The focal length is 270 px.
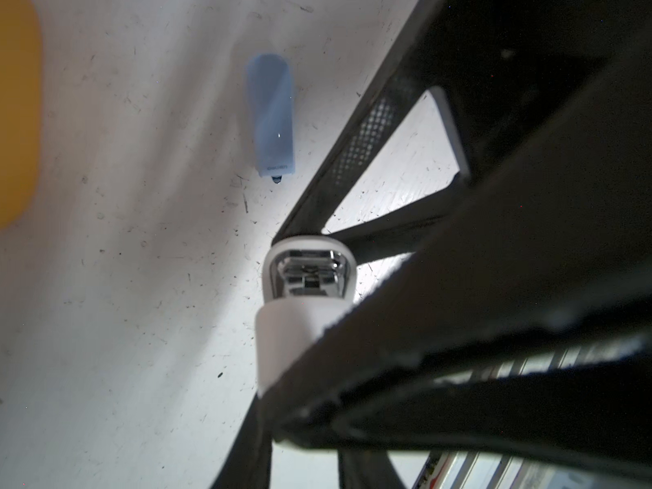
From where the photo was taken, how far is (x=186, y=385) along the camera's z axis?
0.179m

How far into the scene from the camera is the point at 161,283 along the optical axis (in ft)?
0.552

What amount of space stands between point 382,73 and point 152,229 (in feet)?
0.516

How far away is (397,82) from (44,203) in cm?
20.2

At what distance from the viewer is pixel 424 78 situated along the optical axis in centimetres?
6.7

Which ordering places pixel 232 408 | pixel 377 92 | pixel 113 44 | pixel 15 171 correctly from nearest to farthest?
1. pixel 377 92
2. pixel 15 171
3. pixel 113 44
4. pixel 232 408

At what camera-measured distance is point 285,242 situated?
0.080 m

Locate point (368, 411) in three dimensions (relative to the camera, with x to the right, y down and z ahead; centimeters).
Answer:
(0.7, 2.5, 4.6)

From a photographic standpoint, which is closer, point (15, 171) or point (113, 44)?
point (15, 171)

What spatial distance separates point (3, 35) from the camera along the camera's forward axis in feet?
0.366

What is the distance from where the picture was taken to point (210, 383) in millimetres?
182

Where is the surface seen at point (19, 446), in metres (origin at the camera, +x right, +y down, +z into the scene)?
(-0.192, 0.118, 0.161)

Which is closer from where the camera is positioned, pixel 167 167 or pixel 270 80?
pixel 270 80

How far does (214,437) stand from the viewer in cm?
18.6

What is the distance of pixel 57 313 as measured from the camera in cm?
15.7

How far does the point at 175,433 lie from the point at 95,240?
12.9 centimetres

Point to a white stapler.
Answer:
[287,334]
